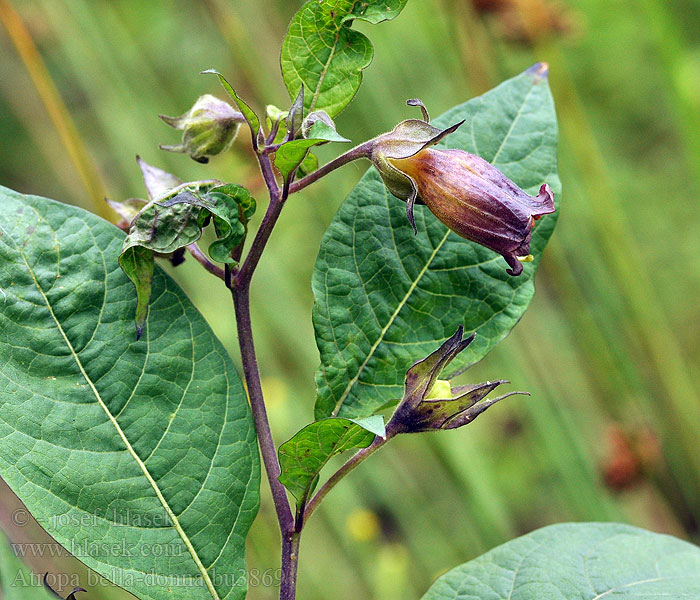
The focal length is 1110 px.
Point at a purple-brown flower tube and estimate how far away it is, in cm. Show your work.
Location: (476, 201)
Edges: (388, 159), (530, 233)
Size in the image = sqrt((530 - 388)^2 + (233 - 159)^2) = 160 px
Actual size: about 2.6 cm
Depth = focal length * actual size / size in the image = 1110 * 2.6 / 160 = 18.0 cm
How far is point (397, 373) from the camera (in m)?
0.19
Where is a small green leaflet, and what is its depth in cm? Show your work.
Location: (432, 263)
Edges: (318, 416), (546, 74)
Size in the image = sqrt((546 - 318)^2 + (416 - 74)^2) = 411 px
Actual size: about 7.2 cm
Depth = focal length * actual size / size in the image = 1110 * 7.2 / 411 = 19.4 cm
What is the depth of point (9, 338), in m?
0.18
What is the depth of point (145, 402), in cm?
18.2
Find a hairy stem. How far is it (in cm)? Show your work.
Location: (343, 474)
Edges: (303, 516), (388, 435)
Size in the image = sqrt((388 - 303)^2 + (516 - 435)^2) = 117 px
Actual size: about 1.9 cm
Depth = focal length * actual size / size in the image = 1110 * 1.9 / 117 = 18.0 cm
